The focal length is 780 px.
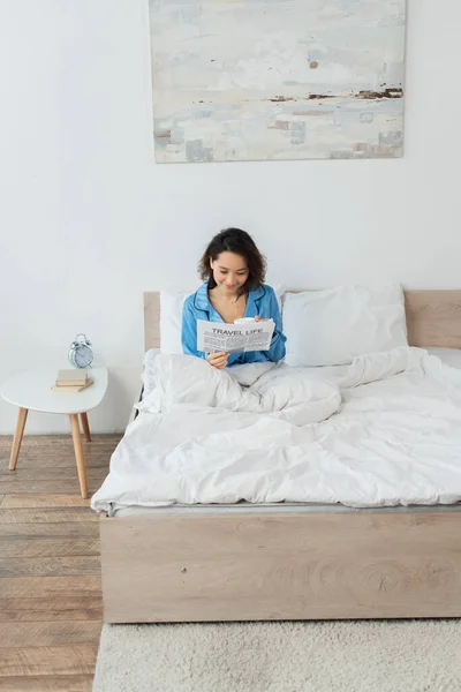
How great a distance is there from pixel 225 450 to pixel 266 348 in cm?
49

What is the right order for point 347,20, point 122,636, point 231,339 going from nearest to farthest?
point 122,636 → point 231,339 → point 347,20

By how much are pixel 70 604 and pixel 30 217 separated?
1.71 metres

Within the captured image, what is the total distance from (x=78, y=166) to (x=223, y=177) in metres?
0.59

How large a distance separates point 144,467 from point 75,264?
4.72 ft

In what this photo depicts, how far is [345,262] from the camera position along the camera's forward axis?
10.8ft

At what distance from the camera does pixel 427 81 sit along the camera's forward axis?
3.12 meters

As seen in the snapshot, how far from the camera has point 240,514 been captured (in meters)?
1.94

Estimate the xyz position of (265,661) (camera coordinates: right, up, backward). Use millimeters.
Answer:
(83, -746, -1855)

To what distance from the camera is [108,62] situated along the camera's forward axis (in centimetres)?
311

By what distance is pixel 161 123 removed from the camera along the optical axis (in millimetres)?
3145

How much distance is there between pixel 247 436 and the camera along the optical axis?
2.22m

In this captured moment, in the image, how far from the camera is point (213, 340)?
8.19 ft

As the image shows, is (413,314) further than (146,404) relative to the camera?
Yes

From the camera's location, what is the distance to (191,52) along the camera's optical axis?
3.08 m

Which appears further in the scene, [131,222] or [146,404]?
[131,222]

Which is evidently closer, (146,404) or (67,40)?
(146,404)

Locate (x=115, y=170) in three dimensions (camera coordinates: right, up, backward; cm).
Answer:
(-47, 72, -321)

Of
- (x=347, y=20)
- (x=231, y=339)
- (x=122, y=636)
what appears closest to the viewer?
(x=122, y=636)

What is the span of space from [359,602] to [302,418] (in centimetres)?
59

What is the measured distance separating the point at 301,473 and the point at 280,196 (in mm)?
1507

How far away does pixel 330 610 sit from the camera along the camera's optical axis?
199 cm

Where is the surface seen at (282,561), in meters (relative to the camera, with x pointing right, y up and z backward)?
(0.13, -0.54, -1.95)
